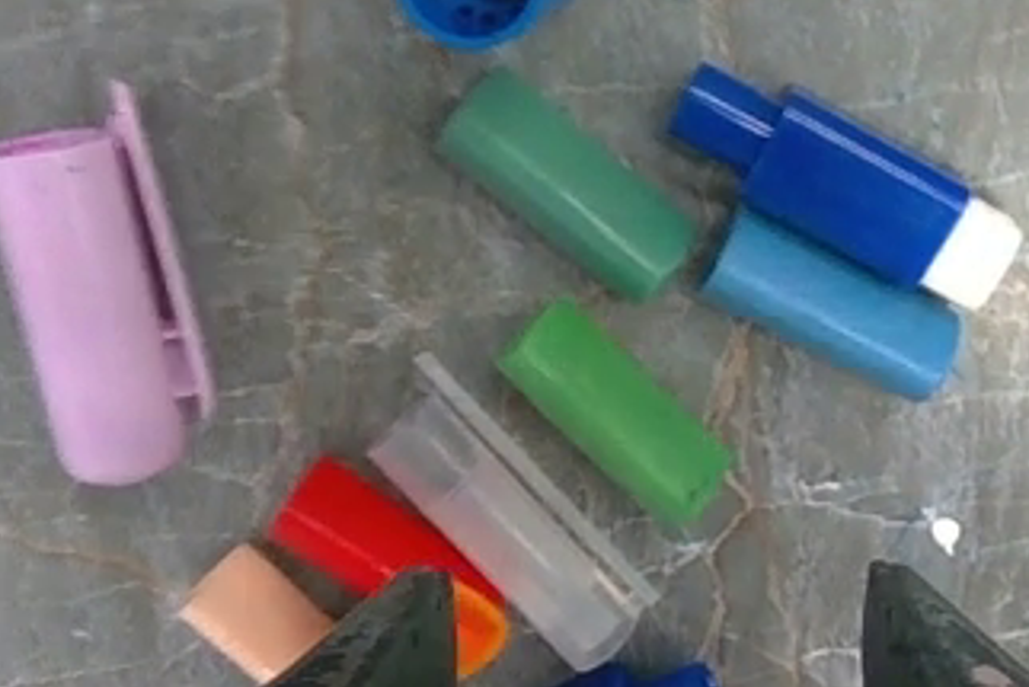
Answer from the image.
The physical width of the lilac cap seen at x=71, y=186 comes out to 0.02 m.
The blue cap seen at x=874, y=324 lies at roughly 0.16 m from the camera.
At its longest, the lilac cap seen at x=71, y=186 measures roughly 0.04 m.
